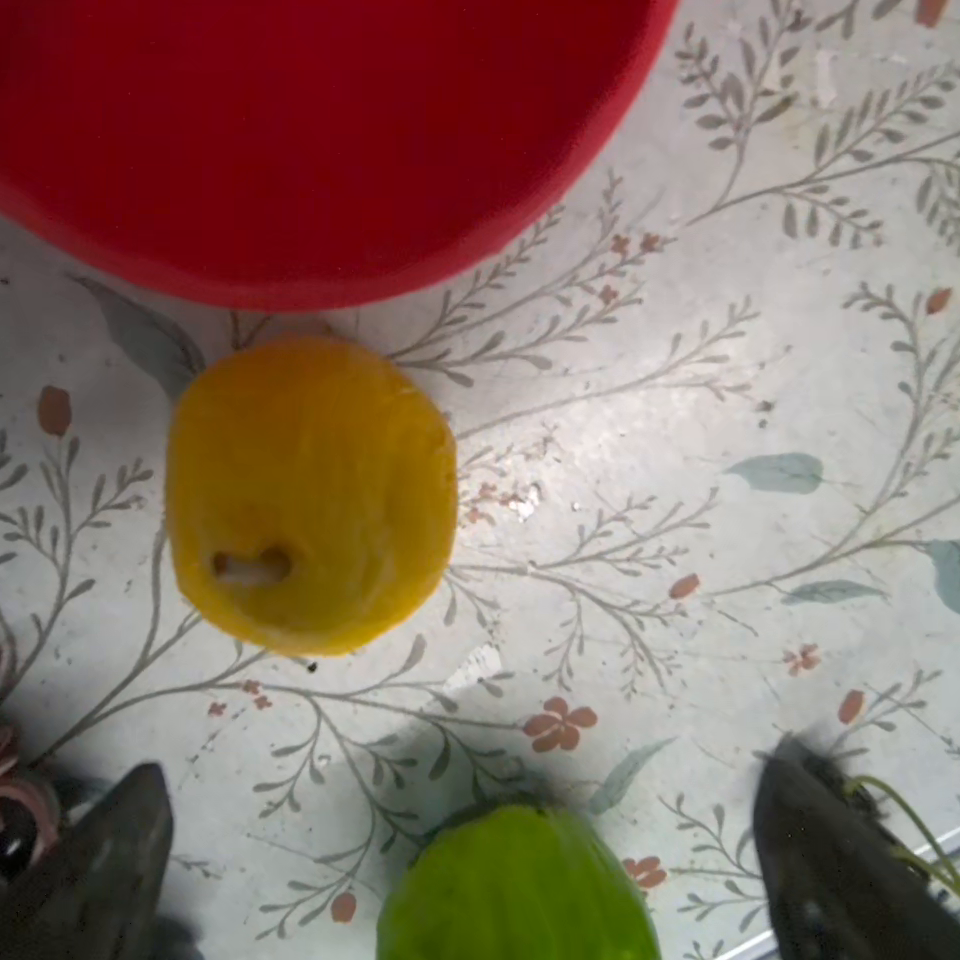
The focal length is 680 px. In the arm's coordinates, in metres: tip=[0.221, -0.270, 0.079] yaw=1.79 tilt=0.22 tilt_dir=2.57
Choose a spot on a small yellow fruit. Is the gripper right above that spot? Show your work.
Small yellow fruit: pixel (314, 453)
Where the gripper would land: (405, 556)
Error right in the image: about -0.017 m
Error up in the image: about 0.043 m
Image right, in the arm's axes = (cos(yaw), sin(yaw)) = (cos(1.79), sin(1.79)) = (-0.217, 0.976)
Image up, in the arm's axes = (-sin(yaw), cos(yaw)) = (-0.976, -0.217)
Move = error right * image right + error up * image up = -0.017 * (-0.217, 0.976) + 0.043 * (-0.976, -0.217) = (-0.038, -0.026) m
New position = tip + move = (0.221, -0.270) + (-0.038, -0.026) = (0.183, -0.296) m
Distance to move = sqrt((-0.038)^2 + (-0.026)^2) = 0.046 m
Lined up (within 0.02 m)? 0.046 >= 0.02, so no
